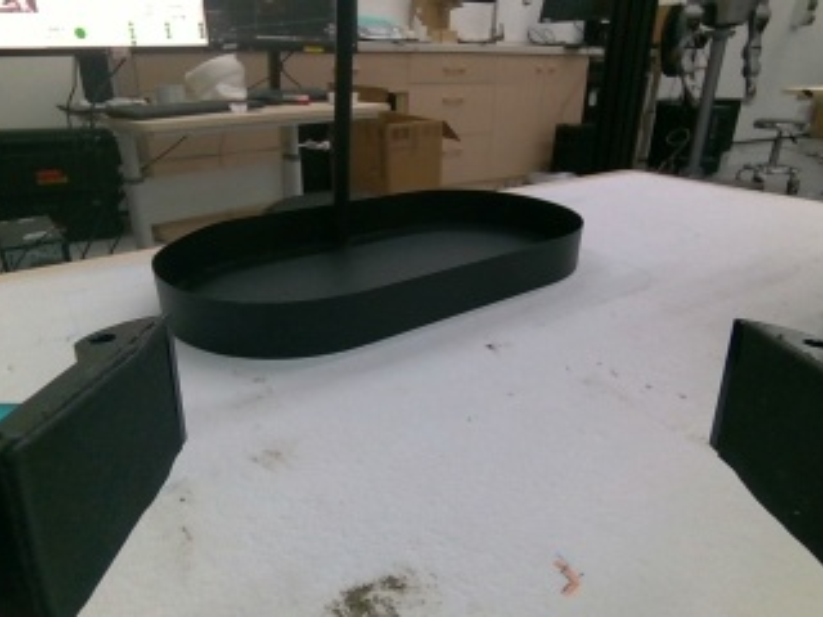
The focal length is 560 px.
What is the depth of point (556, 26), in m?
3.33
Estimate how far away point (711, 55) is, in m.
3.17
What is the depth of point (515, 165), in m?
3.43
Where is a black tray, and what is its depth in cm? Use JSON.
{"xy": [271, 260], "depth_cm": 39.3}
